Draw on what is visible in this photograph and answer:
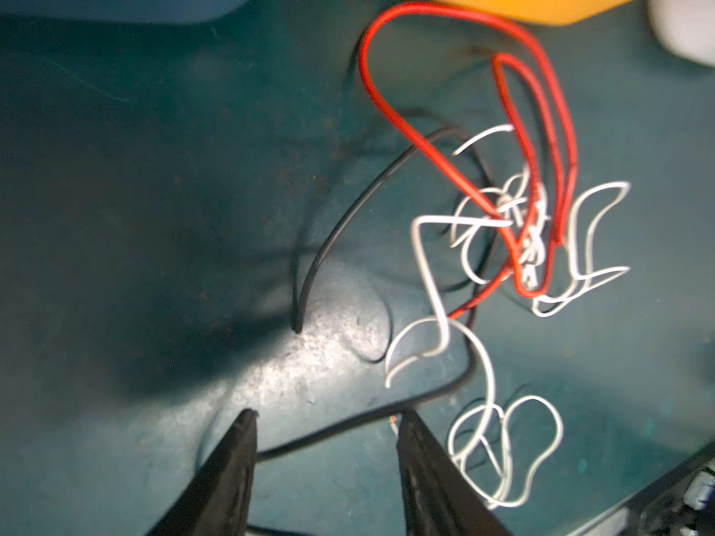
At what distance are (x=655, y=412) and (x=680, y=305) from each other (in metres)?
0.087

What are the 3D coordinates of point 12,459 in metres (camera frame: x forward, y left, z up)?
(0.090, 0.115, -0.060)

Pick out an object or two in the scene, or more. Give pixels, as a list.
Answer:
- black cable (320,434)

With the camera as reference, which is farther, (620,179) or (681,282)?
(681,282)

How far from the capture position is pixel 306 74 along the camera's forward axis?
111 mm

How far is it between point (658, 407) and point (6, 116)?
43.9 cm

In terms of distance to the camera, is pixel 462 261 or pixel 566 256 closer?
pixel 462 261

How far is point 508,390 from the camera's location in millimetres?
198

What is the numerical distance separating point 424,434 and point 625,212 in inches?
8.75

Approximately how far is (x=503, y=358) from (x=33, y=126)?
0.232 meters

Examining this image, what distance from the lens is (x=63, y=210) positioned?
85mm

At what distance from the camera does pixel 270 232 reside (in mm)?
116

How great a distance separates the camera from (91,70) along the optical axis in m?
0.082

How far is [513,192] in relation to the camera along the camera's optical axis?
0.171 metres

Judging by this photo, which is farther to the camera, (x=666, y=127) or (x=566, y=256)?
(x=666, y=127)

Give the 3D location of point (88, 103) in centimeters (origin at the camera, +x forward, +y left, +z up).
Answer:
(8.3, 8.4, 4.8)

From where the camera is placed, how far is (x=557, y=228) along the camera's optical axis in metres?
0.185

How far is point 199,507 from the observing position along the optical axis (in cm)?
5.8
